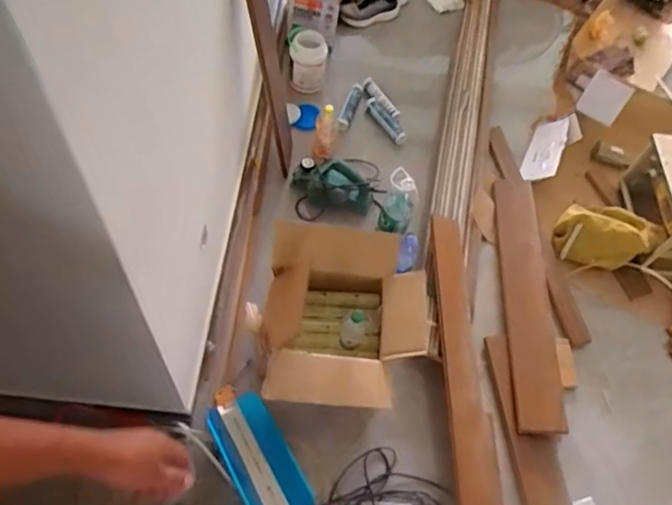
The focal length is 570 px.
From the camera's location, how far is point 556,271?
1.828 m

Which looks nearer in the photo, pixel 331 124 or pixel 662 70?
pixel 331 124

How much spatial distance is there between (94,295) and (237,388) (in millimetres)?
577

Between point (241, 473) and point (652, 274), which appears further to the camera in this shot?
point (652, 274)

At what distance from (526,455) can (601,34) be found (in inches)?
66.03

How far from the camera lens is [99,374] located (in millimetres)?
1236

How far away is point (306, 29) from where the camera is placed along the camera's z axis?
2078mm

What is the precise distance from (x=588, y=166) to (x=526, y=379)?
88.2 centimetres

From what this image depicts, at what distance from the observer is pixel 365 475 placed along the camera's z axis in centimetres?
148.1

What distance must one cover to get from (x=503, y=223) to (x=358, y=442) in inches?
33.77

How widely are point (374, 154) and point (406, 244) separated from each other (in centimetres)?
53.7

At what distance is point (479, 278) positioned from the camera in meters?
1.765

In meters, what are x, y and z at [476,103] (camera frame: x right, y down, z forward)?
(0.510, -0.538, 2.045)

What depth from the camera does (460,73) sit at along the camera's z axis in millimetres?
2071

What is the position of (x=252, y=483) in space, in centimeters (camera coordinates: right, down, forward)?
(-21.1, 58.3, 142.9)

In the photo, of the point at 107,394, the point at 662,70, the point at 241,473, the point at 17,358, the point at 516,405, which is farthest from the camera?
the point at 662,70

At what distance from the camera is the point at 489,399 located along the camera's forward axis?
5.150ft

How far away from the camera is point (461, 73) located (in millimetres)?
2070

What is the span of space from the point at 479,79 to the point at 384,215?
0.707 m

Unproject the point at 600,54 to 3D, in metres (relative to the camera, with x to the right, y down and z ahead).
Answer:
(1.073, -0.800, 2.293)

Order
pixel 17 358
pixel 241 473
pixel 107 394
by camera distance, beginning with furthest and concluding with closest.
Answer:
pixel 241 473
pixel 107 394
pixel 17 358

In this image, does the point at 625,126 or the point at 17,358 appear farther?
the point at 625,126

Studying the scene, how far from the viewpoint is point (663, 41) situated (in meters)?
2.338
